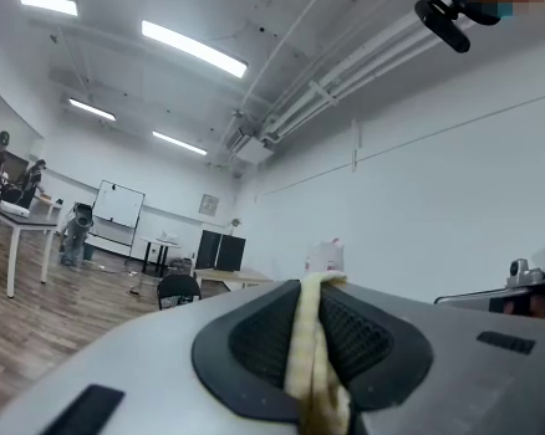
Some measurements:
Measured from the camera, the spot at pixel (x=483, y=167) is sixty-eight centimetres away.
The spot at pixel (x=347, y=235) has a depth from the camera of one hundred sixty-one centimetres.
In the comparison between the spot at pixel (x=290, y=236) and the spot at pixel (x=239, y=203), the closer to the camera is the spot at pixel (x=290, y=236).
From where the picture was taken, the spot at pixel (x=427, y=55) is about one hundred one centimetres away.
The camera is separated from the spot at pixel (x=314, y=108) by one hundred eighty-four centimetres.
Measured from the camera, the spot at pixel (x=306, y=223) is two hundred twenty-one centimetres away.
